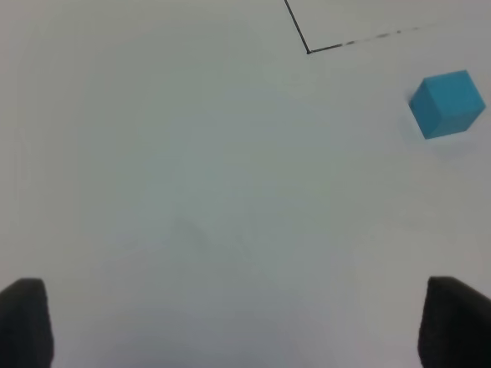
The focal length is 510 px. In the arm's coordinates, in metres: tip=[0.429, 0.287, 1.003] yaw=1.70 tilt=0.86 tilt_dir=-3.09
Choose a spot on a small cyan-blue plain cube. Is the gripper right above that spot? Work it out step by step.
Small cyan-blue plain cube: pixel (447, 104)
Spot straight below the gripper: below the picture
Offset right in the picture ~ 0.193 m
Offset up in the picture ~ 0.200 m
Picture right, in the arm's axes = (cos(yaw), sin(yaw)) = (cos(1.70), sin(1.70)) = (-0.129, 0.992)
Picture up, in the arm's axes = (-sin(yaw), cos(yaw)) = (-0.992, -0.129)
Move = offset right * picture right + offset up * picture up = 0.193 * (-0.129, 0.992) + 0.200 * (-0.992, -0.129) = (-0.223, 0.166) m
New position = tip + move = (0.429, 0.287) + (-0.223, 0.166) = (0.206, 0.453) m
Length of the move = sqrt((-0.223)**2 + 0.166**2) = 0.278 m
Lined up (within 0.02 m)? 0.278 >= 0.02, so no
